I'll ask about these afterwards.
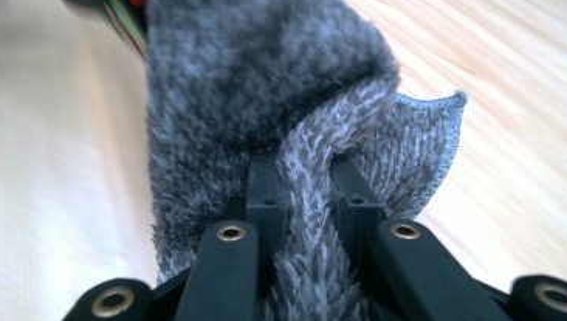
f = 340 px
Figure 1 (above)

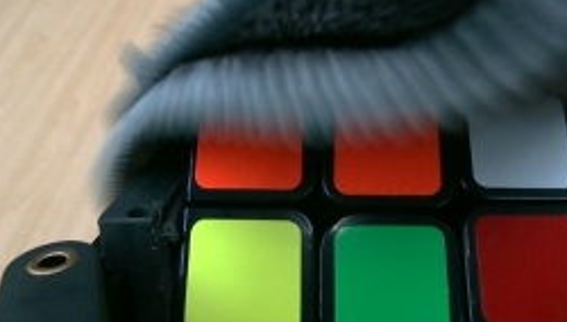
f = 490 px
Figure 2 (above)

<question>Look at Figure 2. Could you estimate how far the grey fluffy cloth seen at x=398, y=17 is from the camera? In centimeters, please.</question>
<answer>8.8</answer>
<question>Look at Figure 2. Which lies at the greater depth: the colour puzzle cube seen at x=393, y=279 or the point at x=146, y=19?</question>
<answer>point at x=146, y=19</answer>
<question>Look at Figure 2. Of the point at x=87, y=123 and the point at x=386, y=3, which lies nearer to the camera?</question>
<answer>point at x=386, y=3</answer>
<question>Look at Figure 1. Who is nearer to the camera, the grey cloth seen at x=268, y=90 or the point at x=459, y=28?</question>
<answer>grey cloth seen at x=268, y=90</answer>
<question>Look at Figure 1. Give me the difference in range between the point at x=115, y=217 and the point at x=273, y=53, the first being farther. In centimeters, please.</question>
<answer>8.8</answer>
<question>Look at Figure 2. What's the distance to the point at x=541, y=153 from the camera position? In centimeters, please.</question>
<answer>7.7</answer>
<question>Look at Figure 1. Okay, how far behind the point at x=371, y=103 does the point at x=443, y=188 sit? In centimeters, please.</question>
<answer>10.7</answer>
